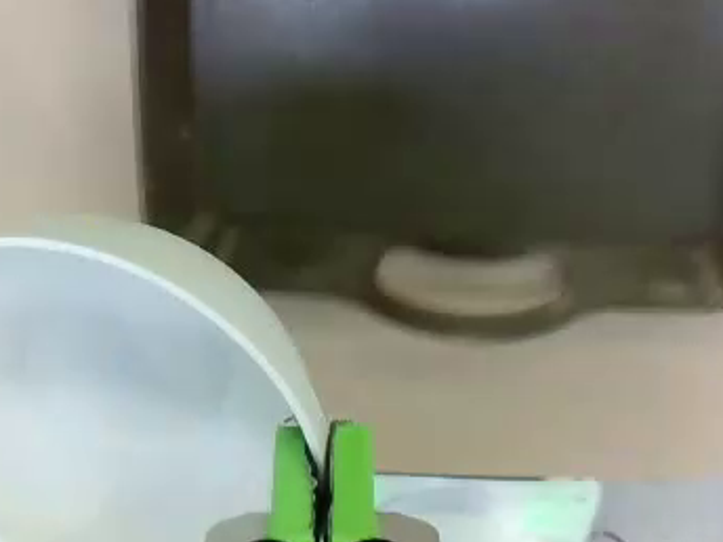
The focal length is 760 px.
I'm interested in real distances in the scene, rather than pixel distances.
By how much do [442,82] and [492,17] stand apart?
35 millimetres

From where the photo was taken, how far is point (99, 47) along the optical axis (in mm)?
308

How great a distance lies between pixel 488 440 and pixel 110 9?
11.04 inches

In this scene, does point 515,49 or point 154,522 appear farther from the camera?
point 515,49

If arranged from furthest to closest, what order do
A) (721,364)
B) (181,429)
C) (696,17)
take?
(721,364), (696,17), (181,429)

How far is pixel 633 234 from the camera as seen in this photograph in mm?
338

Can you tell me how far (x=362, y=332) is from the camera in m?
0.364

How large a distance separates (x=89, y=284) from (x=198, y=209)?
172 mm

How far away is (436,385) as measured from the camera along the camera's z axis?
0.376 metres

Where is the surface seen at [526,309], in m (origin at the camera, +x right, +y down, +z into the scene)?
(0.073, 0.017, 0.332)

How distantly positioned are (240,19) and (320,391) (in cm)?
18.4

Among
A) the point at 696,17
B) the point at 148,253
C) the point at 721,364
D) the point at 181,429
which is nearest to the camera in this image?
the point at 148,253

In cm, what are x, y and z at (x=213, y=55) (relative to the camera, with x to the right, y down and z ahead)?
(-6.1, -9.0, 30.6)

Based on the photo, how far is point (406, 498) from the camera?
0.580m

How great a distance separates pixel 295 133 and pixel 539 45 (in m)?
0.110

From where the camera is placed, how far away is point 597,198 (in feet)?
1.087

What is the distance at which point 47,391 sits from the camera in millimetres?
177

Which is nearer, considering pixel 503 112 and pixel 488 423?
pixel 503 112

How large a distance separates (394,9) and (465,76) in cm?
4.1

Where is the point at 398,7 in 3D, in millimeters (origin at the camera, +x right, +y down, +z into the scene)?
(16, -107, 298)

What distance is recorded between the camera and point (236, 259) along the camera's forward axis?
0.330 meters

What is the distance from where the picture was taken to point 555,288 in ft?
1.109

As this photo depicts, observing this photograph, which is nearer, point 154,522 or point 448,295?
point 154,522
